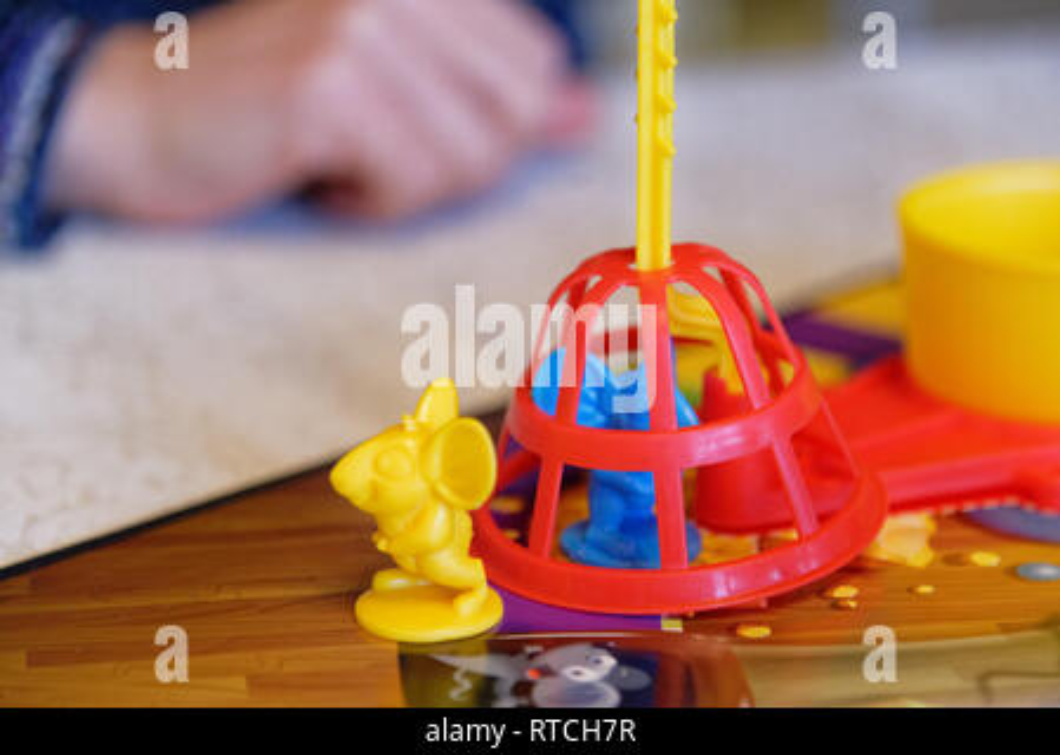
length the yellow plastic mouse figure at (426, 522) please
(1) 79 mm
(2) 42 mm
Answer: (2) 42 mm
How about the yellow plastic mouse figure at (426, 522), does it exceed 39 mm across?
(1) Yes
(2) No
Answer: (2) No
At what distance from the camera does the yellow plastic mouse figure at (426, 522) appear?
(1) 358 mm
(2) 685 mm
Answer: (1) 358 mm
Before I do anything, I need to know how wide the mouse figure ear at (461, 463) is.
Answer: 12 mm
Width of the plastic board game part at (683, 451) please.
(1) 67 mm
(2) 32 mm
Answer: (1) 67 mm
